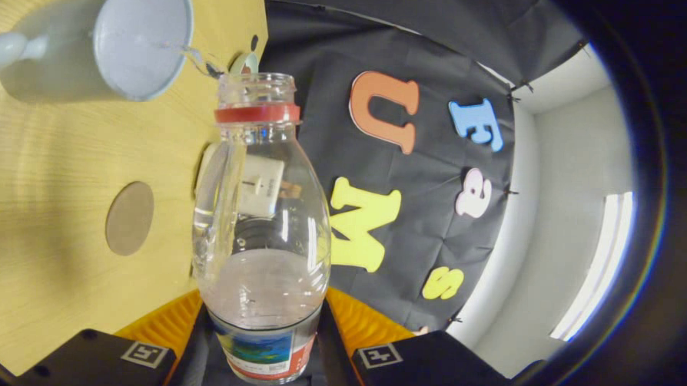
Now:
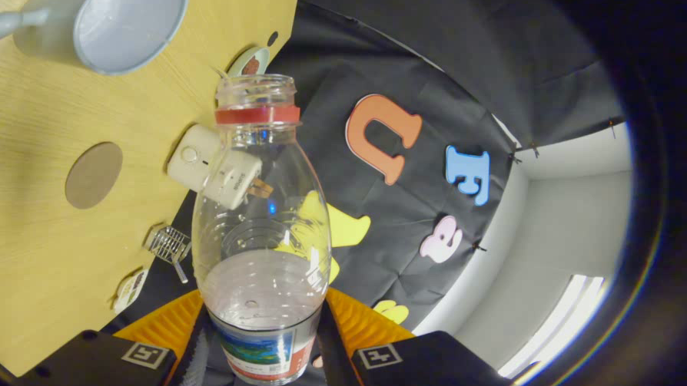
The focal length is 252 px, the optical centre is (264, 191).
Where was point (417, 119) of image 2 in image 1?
[412, 84]
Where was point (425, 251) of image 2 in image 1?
[461, 209]
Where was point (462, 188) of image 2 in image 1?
[475, 139]
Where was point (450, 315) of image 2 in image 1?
[505, 266]
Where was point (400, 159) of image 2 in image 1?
[410, 126]
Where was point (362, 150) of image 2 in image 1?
[372, 128]
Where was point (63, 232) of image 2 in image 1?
[117, 279]
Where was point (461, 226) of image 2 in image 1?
[487, 176]
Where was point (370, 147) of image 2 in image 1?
[378, 123]
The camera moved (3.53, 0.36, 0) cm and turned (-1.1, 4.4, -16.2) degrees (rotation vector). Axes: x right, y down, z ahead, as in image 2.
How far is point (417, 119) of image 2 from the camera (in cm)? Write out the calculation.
Match in image 1: (412, 84)
Lens distortion: too large to triangulate
Estimated depth ≈ 88.8 cm
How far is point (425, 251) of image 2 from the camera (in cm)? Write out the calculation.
Match in image 1: (461, 209)
Lens distortion: too large to triangulate
Estimated depth ≈ 98.9 cm
